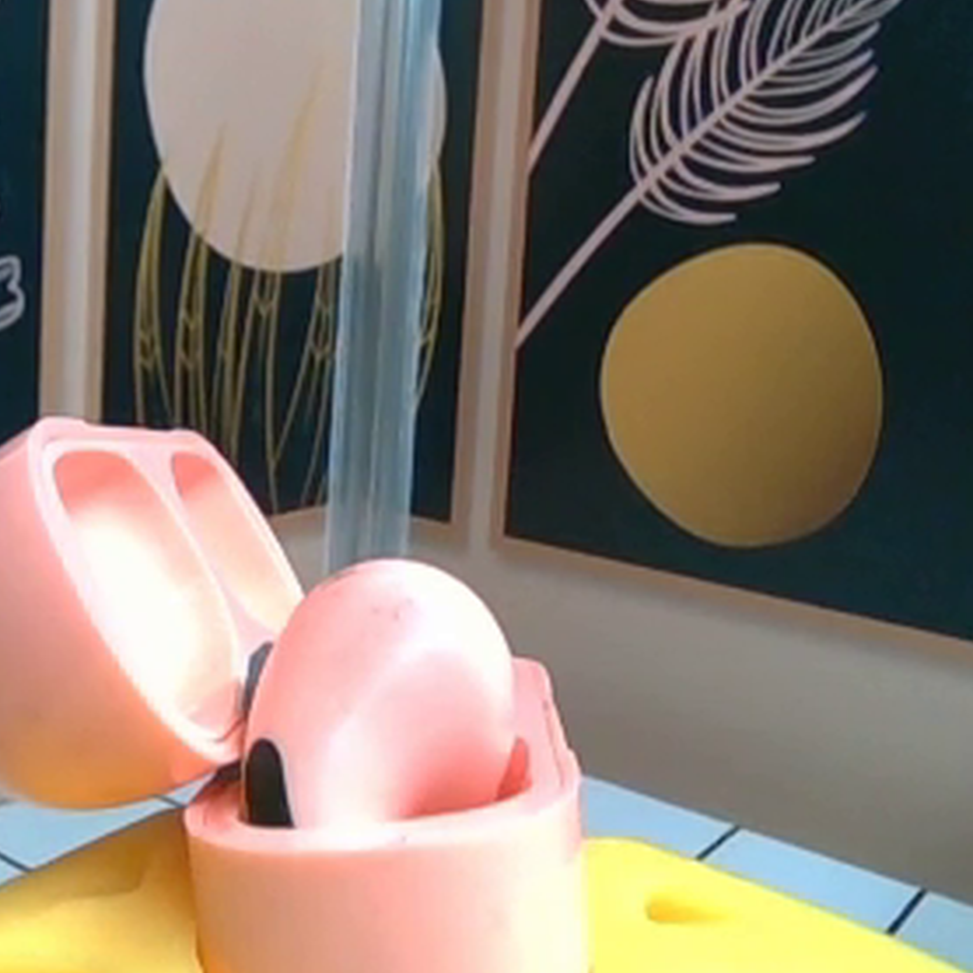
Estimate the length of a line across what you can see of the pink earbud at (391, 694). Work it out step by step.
Real size ≈ 1.4 cm
Opposite edges: (246, 694), (512, 694)
Size in the image = 512 − 246 = 266 px
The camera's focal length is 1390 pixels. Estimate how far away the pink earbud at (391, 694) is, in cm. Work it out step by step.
Distance = focal length × real size ÷ size in the image = 1390 × 1.4 ÷ 266 = 7.3 cm
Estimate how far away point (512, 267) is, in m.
0.91
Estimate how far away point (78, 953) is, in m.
0.07
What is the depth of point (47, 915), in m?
0.07
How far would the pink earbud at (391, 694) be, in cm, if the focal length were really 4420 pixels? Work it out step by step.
Distance = focal length × real size ÷ size in the image = 4420 × 1.4 ÷ 266 = 23.3 cm
